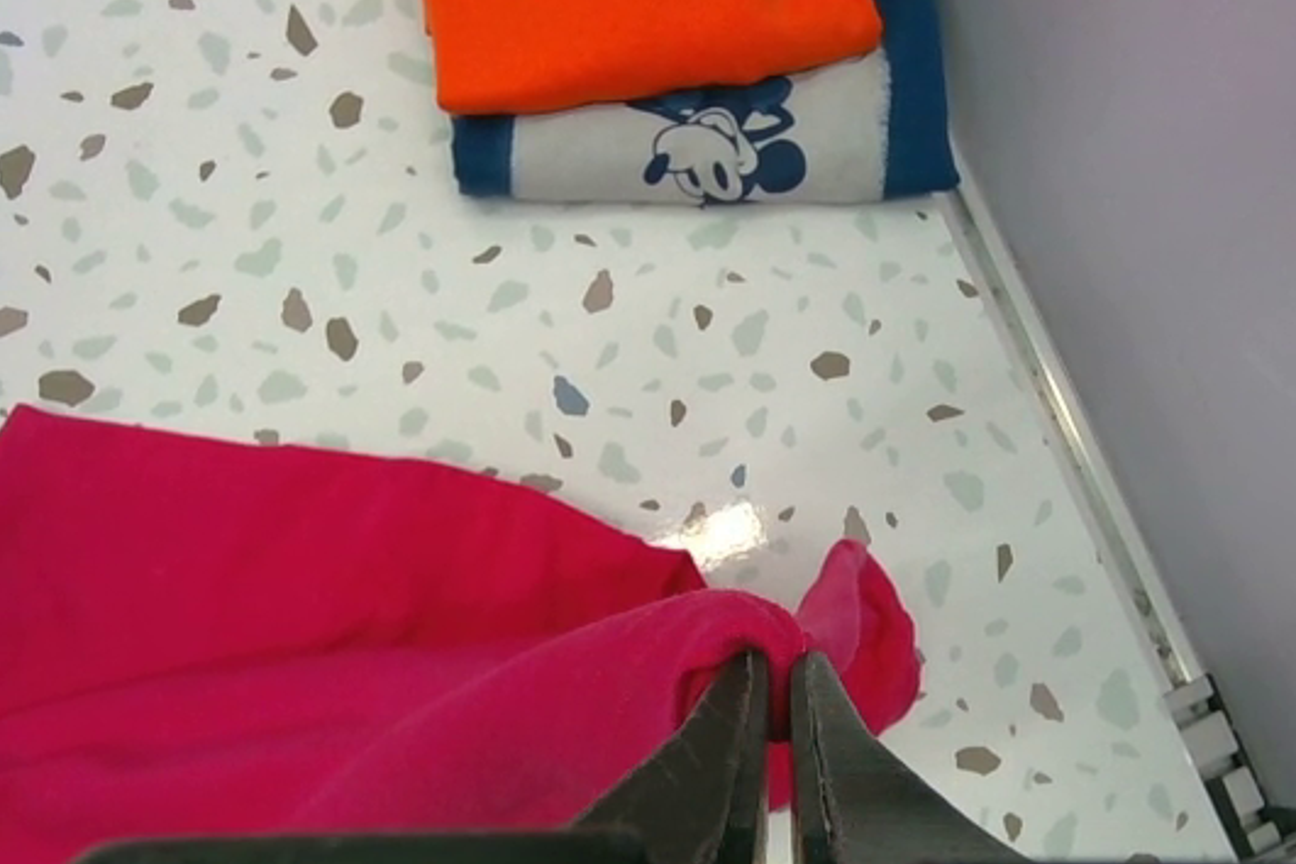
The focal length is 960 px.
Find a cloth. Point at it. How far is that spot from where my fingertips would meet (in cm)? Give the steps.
Where the fingertips would meet: pixel (779, 674), depth ≈ 14.9 cm
Cloth: pixel (533, 32), depth ≈ 40.4 cm
Forward = object depth - fingertip depth = 40.4 - 14.9 = 25.5 cm
Right of the fingertips ≈ -10.7 cm
Down from the fingertips ≈ -24.1 cm
Distance = sqrt(forward^2 + right^2 + down^2) = sqrt(25.5^2 + (-10.7)^2 + (-24.1)^2) = 36.7 cm
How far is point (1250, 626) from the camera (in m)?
0.459
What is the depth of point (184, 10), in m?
0.438
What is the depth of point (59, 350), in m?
0.404
